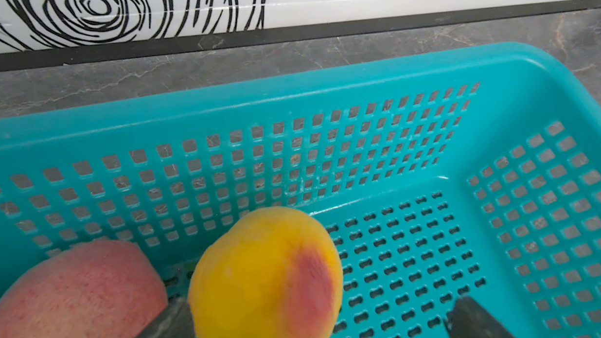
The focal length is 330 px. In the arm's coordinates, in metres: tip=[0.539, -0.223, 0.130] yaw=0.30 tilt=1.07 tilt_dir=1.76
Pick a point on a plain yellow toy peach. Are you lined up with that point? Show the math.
Plain yellow toy peach: pixel (266, 283)
Spot straight below the gripper: (296, 327)
Gap right in the image ≈ -0.013 m
Gap up in the image ≈ 0.015 m
Image right, in the arm's axes = (cos(yaw), sin(yaw)) = (cos(0.30), sin(0.30)) = (0.955, 0.296)
Image up, in the arm's axes = (-sin(yaw), cos(yaw)) = (-0.296, 0.955)
Move = gap right × image right + gap up × image up = -0.013 × (0.955, 0.296) + 0.015 × (-0.296, 0.955) = (-0.017, 0.010) m
New position = tip + move = (0.539, -0.223) + (-0.017, 0.010) = (0.522, -0.213) m
Distance to move = √((-0.017)² + 0.010²) = 0.01972 m
Lined up (within 0.02 m)? 0.01972 < 0.02, so yes
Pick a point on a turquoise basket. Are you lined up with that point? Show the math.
Turquoise basket: pixel (474, 183)
Spot straight below the gripper: (296, 327)
Gap right in the image ≈ 0.142 m
Gap up in the image ≈ 0.095 m
Image right, in the arm's axes = (cos(yaw), sin(yaw)) = (cos(0.30), sin(0.30)) = (0.955, 0.296)
Image up, in the arm's axes = (-sin(yaw), cos(yaw)) = (-0.296, 0.955)
Move = gap right × image right + gap up × image up = 0.142 × (0.955, 0.296) + 0.095 × (-0.296, 0.955) = (0.107, 0.133) m
New position = tip + move = (0.539, -0.223) + (0.107, 0.133) = (0.646, -0.090) m
Distance to move = √(0.107² + 0.133²) = 0.171 m
Lined up (within 0.02 m)? 0.171 ≥ 0.02, so no
